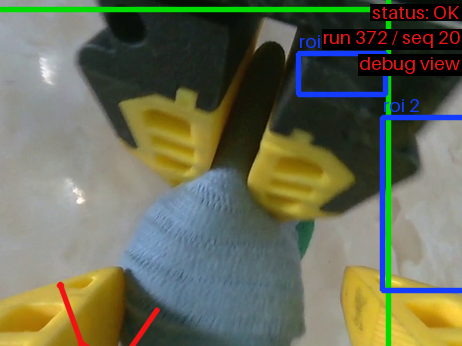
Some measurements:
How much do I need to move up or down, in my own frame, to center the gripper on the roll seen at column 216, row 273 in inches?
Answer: Up: 0.5 inches.
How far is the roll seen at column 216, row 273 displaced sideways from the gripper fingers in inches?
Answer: Left: 0.2 inches.
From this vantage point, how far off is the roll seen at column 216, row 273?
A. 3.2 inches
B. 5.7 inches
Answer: A.
